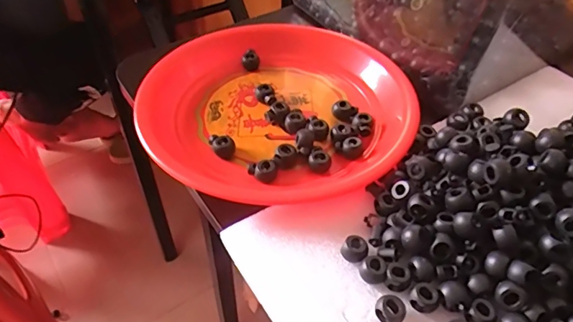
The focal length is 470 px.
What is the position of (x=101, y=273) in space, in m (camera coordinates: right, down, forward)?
(-0.466, 0.284, 1.176)

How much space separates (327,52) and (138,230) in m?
0.906

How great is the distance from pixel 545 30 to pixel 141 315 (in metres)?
0.979

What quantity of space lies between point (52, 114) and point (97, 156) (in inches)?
14.15

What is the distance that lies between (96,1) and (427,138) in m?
0.574

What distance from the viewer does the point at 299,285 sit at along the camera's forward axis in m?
0.297

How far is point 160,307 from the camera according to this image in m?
1.086

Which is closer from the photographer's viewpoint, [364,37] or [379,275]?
[379,275]

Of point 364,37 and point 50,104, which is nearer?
point 364,37

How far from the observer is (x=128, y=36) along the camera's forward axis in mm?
831

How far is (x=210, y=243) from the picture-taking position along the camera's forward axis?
3.333 feet

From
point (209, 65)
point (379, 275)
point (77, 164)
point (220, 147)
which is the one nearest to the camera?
point (379, 275)

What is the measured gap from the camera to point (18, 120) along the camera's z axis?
3.484 feet

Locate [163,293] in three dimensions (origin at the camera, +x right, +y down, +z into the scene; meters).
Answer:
(-0.292, 0.316, 1.107)

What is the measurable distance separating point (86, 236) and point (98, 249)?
0.145 ft

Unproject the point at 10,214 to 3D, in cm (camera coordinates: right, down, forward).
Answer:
(-62.0, 12.1, 104.7)

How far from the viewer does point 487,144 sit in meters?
0.330

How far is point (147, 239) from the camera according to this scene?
120.4 centimetres

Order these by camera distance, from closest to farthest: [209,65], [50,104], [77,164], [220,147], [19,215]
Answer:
[220,147]
[209,65]
[50,104]
[19,215]
[77,164]

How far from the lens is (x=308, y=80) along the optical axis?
44.8cm

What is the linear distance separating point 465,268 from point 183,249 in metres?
0.956

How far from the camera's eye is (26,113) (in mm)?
1012

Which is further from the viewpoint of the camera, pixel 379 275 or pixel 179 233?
pixel 179 233
